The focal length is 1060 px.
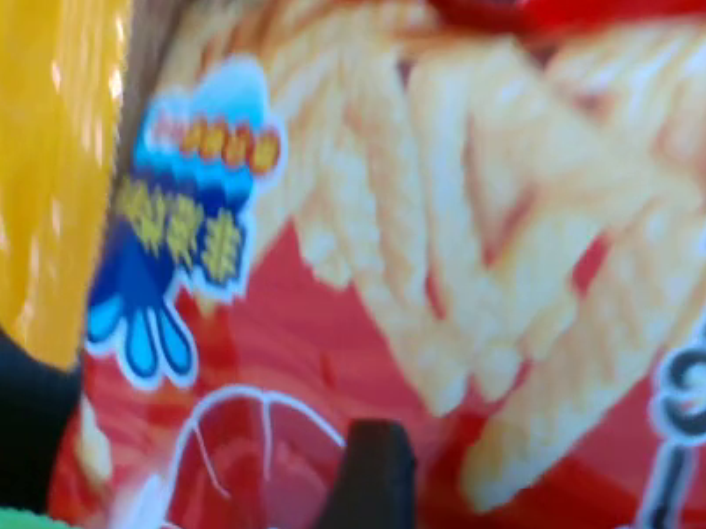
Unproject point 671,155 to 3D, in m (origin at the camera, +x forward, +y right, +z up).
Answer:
(0.104, 0.031, 0.011)

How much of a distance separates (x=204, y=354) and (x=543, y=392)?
49 mm

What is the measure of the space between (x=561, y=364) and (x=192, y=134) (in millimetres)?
61

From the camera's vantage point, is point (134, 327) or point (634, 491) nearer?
point (634, 491)

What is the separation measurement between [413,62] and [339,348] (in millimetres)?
35

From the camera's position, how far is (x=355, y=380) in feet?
0.408

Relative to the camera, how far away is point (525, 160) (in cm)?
11.2

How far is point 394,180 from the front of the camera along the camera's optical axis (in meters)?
0.121

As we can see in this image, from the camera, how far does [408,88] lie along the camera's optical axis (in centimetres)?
12.1

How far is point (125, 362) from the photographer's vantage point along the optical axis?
0.147m

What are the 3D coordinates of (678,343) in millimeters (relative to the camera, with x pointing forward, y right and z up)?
(102, 31, -7)

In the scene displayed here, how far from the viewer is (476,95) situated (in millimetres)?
115

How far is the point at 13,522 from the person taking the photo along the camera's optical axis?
0.153 meters

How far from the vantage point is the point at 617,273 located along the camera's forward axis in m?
0.106

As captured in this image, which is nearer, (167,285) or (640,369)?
(640,369)

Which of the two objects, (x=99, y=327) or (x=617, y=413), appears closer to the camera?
(x=617, y=413)
